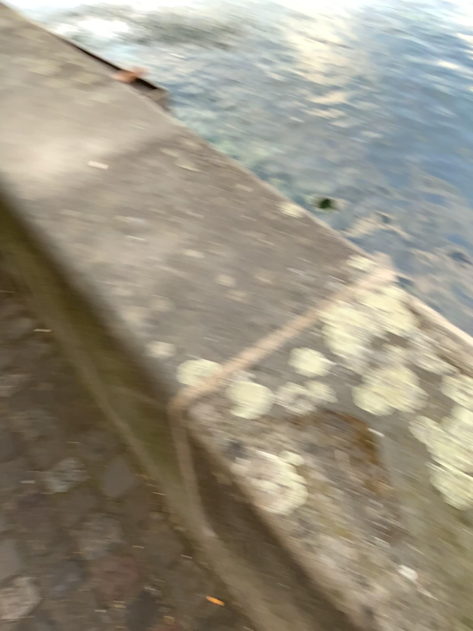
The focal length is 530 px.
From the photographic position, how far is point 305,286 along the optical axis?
87 centimetres

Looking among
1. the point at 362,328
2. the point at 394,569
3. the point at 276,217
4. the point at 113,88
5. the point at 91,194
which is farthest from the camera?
the point at 113,88

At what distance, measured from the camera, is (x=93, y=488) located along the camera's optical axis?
4.50 feet

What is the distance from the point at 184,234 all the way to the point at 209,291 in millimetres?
156

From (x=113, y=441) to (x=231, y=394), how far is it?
2.70 feet

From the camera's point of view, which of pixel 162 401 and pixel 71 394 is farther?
pixel 71 394

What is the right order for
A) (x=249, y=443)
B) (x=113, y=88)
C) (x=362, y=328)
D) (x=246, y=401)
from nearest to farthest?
(x=249, y=443), (x=246, y=401), (x=362, y=328), (x=113, y=88)

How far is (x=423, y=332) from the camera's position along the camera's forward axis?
2.61ft

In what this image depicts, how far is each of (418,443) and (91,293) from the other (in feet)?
1.84

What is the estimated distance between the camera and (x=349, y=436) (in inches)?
27.0

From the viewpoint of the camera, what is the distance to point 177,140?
3.95ft

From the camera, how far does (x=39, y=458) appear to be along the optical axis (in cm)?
144

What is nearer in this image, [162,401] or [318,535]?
[318,535]

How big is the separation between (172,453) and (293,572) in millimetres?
303

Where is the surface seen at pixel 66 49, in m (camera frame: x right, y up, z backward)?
(-0.50, 0.78, -1.55)

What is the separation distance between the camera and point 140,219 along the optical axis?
1.01 meters

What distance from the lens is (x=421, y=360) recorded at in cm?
76

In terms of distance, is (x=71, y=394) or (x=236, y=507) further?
(x=71, y=394)

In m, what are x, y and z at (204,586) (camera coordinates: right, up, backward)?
(-0.07, -0.62, -1.19)

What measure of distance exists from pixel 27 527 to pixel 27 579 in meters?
0.13

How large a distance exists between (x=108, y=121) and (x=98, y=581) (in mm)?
1082

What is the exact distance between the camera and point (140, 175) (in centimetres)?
111

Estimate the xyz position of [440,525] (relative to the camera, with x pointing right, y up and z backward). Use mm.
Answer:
(233, -242, -604)
